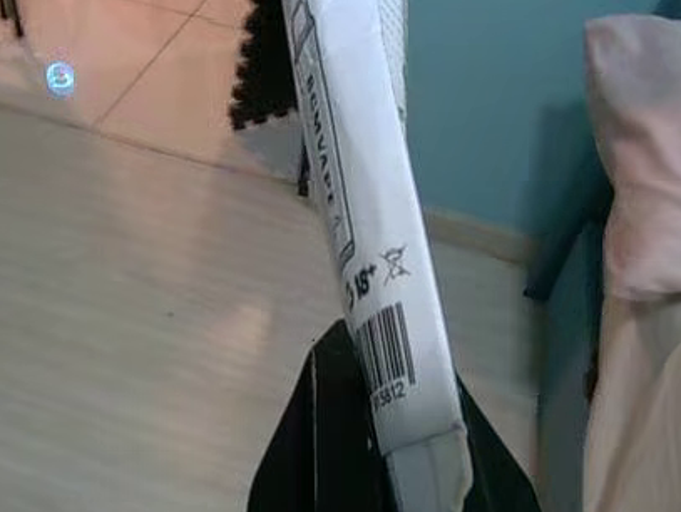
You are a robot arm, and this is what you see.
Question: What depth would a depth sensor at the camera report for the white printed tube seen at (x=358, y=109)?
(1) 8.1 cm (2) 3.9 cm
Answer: (1)

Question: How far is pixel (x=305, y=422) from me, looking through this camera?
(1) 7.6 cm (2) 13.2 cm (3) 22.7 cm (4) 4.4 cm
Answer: (1)

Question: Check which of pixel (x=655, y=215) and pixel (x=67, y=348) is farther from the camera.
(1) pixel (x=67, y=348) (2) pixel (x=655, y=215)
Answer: (1)

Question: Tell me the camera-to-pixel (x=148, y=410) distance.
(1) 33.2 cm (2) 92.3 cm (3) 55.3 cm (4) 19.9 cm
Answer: (2)

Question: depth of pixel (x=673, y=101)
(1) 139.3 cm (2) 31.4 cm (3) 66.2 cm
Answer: (3)

